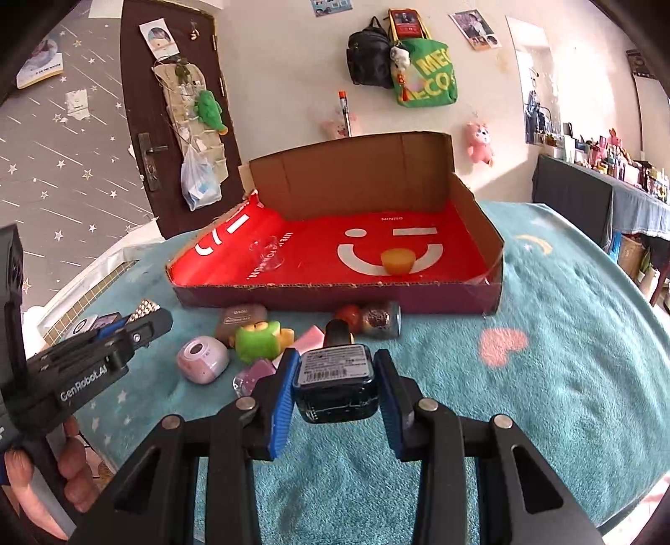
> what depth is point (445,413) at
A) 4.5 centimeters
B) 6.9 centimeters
B
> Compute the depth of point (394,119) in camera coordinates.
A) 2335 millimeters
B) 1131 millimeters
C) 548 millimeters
B
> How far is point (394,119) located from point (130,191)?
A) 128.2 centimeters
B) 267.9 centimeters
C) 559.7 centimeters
A
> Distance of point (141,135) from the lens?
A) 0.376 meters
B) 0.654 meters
B
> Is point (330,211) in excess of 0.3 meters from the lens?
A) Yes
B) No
A
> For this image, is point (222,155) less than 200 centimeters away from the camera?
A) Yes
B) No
A
